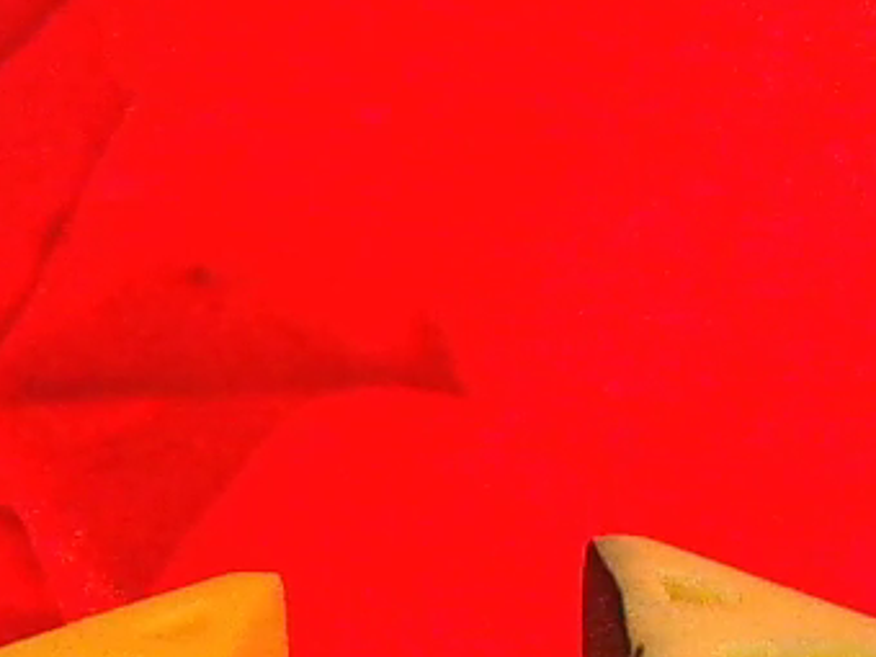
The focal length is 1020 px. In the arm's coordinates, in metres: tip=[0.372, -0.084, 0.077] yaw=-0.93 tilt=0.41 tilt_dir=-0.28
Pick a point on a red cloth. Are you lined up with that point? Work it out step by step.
Red cloth: at (653, 88)
Where the gripper would land: (305, 383)
Gap right in the image ~ 0.055 m
Gap up in the image ~ 0.040 m
Image right, in the arm's axes = (cos(yaw), sin(yaw)) = (cos(-0.93), sin(-0.93)) = (0.598, -0.802)
Image up, in the arm's axes = (-sin(yaw), cos(yaw)) = (0.802, 0.598)
Move = gap right * image right + gap up * image up = 0.055 * (0.598, -0.802) + 0.040 * (0.802, 0.598) = (0.065, -0.020) m
New position = tip + move = (0.372, -0.084) + (0.065, -0.020) = (0.437, -0.104) m
Distance to move = sqrt(0.065**2 + (-0.020)**2) = 0.068 m
Lined up (within 0.02 m)? 0.068 >= 0.02, so no
